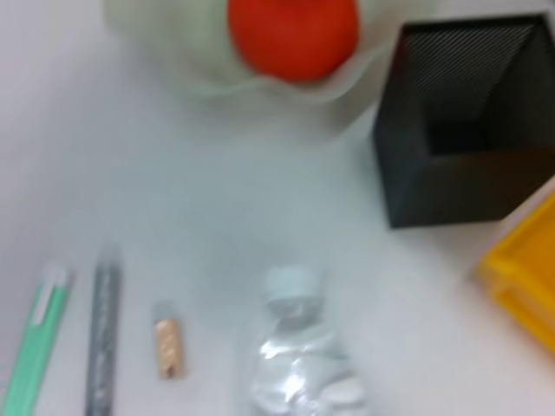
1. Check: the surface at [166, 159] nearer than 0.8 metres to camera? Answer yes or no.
yes
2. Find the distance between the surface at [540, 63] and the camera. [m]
0.255
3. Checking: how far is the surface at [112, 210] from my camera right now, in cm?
33.5
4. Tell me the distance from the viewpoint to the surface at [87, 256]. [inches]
12.8
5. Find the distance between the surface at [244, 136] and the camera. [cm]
35.1
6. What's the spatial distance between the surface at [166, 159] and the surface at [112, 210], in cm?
4.8
